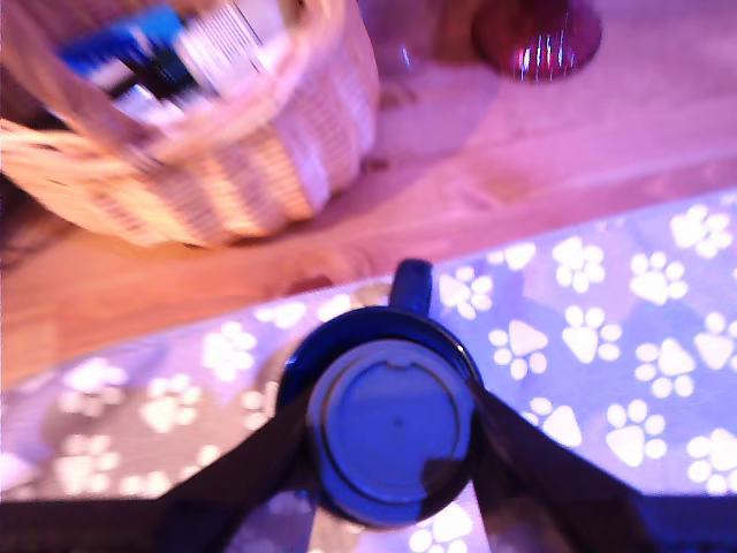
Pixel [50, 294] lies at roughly 13.2 inches from the camera.
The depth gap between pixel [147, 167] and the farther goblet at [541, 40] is 5.3 inches.
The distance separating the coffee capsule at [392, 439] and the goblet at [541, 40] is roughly 13.5 inches.
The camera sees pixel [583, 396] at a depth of 11.1 inches.
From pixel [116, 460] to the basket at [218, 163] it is 6.9 inches.
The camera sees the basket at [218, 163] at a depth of 9.4 inches.
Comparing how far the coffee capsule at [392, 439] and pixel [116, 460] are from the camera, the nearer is the coffee capsule at [392, 439].
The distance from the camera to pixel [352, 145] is 11.4 inches.
